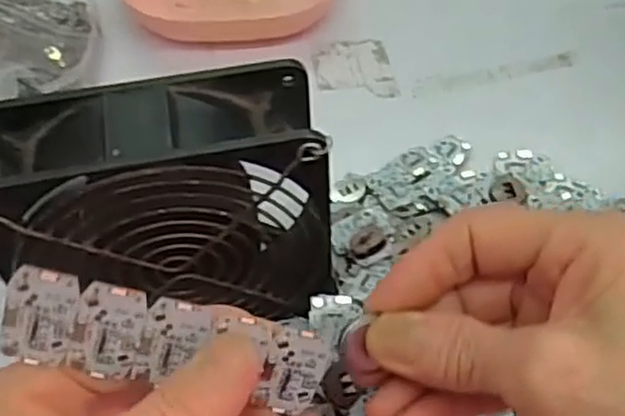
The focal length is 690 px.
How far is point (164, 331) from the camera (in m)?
0.193
